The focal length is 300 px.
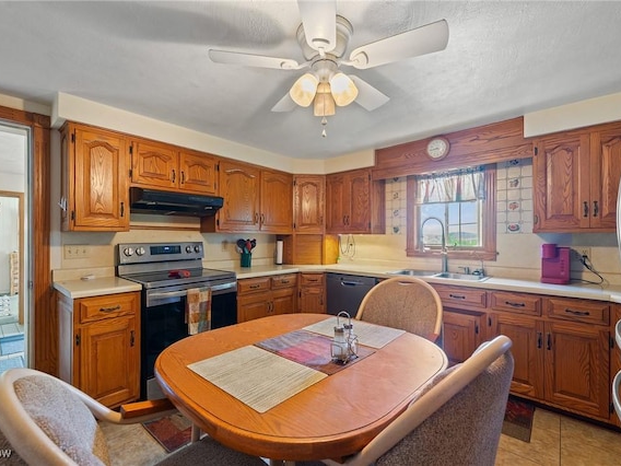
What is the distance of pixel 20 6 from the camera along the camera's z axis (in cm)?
129

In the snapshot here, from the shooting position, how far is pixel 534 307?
2.25 meters

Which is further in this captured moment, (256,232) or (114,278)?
(256,232)

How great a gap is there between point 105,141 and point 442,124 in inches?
112

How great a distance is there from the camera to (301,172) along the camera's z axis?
394 centimetres

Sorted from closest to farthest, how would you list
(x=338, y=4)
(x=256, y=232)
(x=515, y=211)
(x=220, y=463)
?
1. (x=220, y=463)
2. (x=338, y=4)
3. (x=515, y=211)
4. (x=256, y=232)

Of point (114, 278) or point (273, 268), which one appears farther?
point (273, 268)

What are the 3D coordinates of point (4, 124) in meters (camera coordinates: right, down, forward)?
(-2.26, -0.81, 2.17)

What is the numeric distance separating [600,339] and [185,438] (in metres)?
2.72

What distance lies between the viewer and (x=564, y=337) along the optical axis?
2.14m

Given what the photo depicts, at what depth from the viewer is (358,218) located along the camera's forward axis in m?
3.67

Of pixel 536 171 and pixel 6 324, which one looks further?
pixel 6 324

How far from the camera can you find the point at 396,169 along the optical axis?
335 cm

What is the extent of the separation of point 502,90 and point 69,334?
3383 mm

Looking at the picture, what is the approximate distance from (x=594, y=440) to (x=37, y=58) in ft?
13.2

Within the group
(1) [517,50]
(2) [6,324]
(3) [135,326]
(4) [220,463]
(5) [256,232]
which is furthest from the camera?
(2) [6,324]

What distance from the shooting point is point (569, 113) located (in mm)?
2358

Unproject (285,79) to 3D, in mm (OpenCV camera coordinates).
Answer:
(-157, -959, 1894)

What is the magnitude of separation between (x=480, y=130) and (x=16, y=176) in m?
6.66

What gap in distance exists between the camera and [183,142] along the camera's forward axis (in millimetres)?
2816

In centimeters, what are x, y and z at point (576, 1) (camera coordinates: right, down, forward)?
(112, -98, 132)

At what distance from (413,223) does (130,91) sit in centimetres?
295

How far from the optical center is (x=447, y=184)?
3274 millimetres
